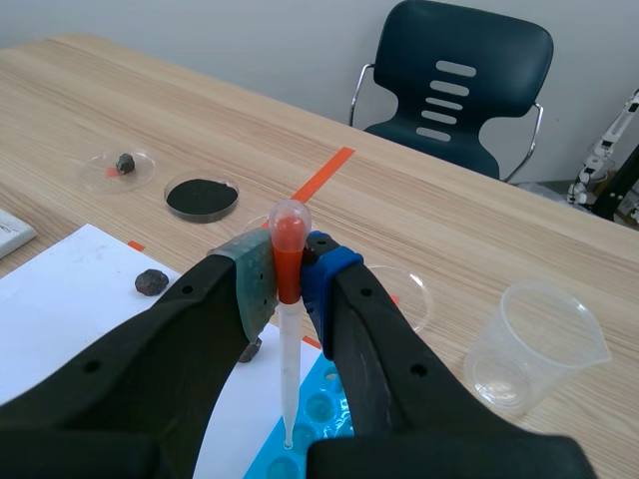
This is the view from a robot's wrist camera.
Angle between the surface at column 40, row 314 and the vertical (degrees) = 89
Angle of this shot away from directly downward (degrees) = 45
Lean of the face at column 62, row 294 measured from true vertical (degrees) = 90
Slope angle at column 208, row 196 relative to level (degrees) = 1
